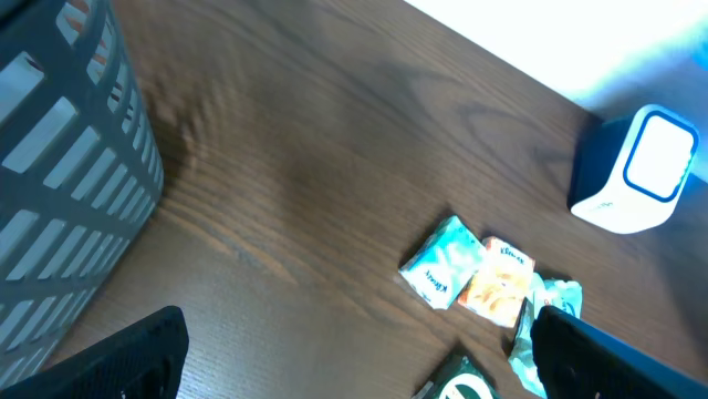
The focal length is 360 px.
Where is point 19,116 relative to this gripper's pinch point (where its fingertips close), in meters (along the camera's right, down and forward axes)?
(-0.105, -0.060, 0.016)

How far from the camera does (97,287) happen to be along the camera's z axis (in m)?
0.28

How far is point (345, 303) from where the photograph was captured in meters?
0.33

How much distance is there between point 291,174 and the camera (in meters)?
0.35

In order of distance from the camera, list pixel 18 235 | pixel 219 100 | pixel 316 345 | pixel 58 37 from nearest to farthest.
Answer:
pixel 58 37, pixel 18 235, pixel 316 345, pixel 219 100

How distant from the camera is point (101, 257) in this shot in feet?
0.80

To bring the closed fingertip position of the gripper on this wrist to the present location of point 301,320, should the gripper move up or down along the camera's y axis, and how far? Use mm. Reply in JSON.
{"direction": "down", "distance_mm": 73}

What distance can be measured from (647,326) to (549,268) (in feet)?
0.48

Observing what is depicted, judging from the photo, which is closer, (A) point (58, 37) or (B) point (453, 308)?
(A) point (58, 37)

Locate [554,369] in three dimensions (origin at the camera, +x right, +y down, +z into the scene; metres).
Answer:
(0.045, 0.038, 0.081)

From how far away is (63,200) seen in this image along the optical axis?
0.16 meters

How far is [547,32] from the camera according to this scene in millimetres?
401

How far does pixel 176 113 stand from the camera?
1.088 feet

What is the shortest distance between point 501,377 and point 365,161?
0.837 ft

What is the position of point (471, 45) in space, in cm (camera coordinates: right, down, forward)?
(14.3, -19.1, 44.2)

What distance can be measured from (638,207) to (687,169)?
0.07 meters

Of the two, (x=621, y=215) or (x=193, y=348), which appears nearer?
(x=193, y=348)

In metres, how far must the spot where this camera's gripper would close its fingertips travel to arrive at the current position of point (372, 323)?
0.25

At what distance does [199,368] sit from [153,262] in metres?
0.10

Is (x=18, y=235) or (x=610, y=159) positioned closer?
(x=18, y=235)

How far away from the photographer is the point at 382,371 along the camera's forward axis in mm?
326

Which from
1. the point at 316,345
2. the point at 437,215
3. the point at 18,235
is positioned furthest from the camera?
the point at 437,215

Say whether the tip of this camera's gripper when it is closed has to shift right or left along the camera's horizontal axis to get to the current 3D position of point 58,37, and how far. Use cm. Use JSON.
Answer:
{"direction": "left", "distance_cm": 9.3}

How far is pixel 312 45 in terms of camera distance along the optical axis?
385 millimetres

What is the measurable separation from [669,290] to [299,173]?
0.47m

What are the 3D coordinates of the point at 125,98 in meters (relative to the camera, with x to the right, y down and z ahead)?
(-0.111, -0.049, 0.171)

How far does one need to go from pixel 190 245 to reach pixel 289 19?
0.26m
